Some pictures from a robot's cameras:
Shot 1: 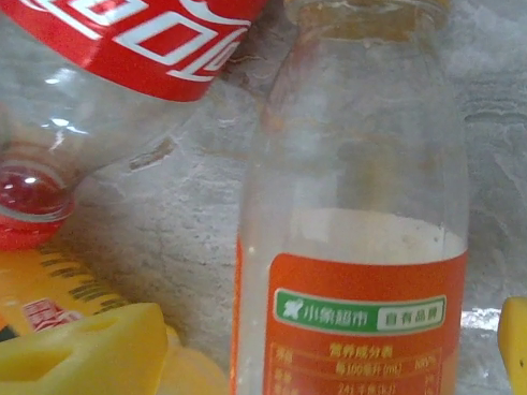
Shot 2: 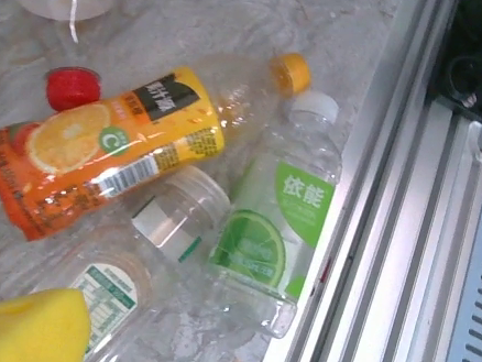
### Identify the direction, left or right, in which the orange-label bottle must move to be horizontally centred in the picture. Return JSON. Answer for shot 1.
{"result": "left"}

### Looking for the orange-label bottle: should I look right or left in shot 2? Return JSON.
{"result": "left"}

